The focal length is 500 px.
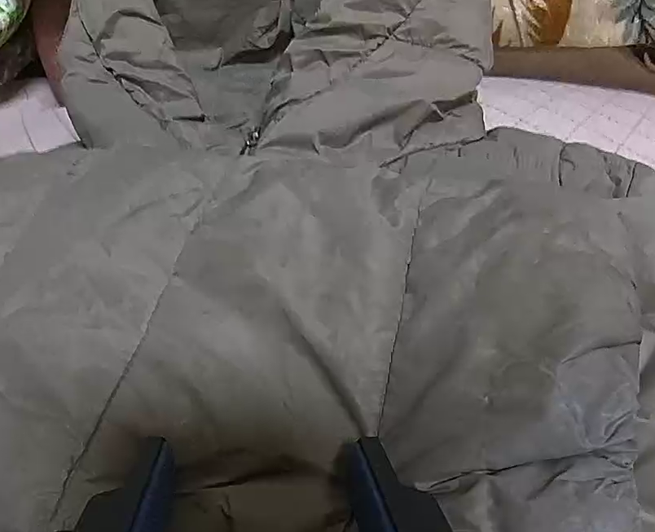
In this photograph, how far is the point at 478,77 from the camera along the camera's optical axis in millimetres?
248

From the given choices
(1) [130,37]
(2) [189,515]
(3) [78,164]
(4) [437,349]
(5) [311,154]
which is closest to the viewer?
(2) [189,515]

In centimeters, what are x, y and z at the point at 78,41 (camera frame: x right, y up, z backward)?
(-15.5, 15.2, -27.5)

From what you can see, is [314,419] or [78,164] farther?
[78,164]

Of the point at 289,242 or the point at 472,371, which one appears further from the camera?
the point at 289,242

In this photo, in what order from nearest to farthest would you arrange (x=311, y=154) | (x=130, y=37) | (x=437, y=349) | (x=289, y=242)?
1. (x=437, y=349)
2. (x=289, y=242)
3. (x=311, y=154)
4. (x=130, y=37)

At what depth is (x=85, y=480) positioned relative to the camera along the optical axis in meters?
0.11

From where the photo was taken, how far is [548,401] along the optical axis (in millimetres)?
110

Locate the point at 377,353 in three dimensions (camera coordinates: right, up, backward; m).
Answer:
(0.013, -0.023, -0.129)

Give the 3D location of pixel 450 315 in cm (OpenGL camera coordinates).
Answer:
(3.3, -1.3, -13.0)

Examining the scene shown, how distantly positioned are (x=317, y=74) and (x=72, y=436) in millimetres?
202

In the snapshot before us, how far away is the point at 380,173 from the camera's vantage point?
174mm

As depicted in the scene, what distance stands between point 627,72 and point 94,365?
1.483ft

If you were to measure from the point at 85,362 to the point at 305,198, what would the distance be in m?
0.09

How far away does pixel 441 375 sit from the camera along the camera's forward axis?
0.12 metres

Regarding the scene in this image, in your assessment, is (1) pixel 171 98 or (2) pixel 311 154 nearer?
(2) pixel 311 154

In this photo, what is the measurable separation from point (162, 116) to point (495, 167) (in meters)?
0.18

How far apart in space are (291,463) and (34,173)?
6.84 inches

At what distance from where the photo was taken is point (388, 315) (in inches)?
5.33

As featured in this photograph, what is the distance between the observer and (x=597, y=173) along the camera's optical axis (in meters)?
0.22

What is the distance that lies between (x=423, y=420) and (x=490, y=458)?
0.02m

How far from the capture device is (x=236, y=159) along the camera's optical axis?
0.19 meters

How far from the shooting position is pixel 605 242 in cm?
14.0
